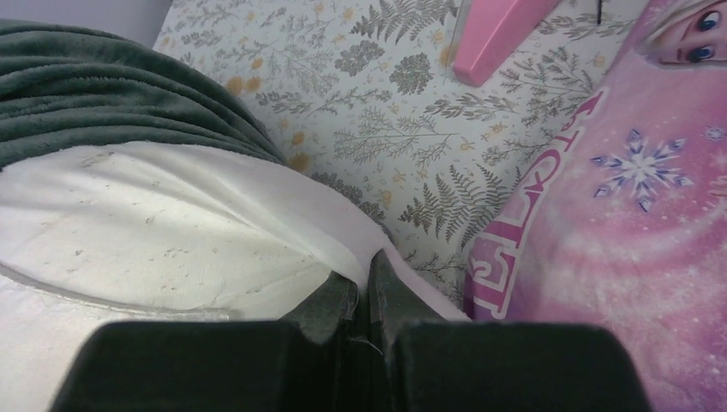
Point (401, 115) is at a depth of 0.476 m.
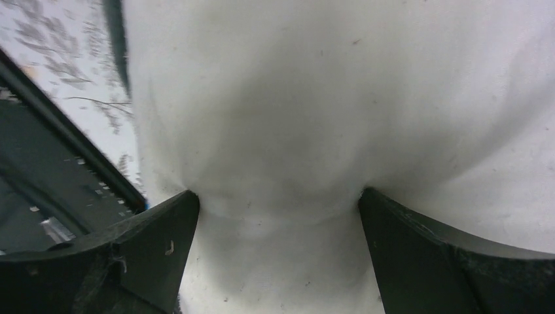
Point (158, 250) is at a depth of 0.100 m.
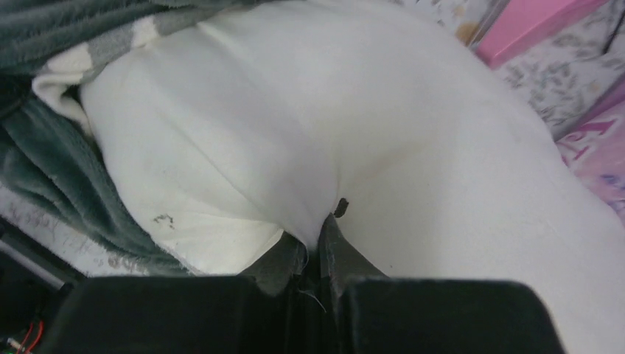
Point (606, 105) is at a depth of 0.358 m.
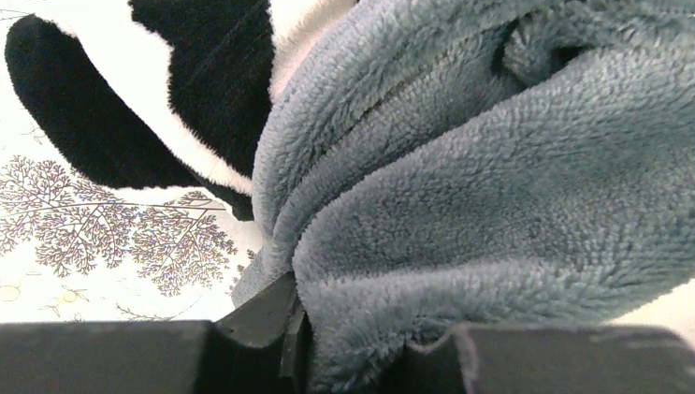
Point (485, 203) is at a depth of 0.091 m.
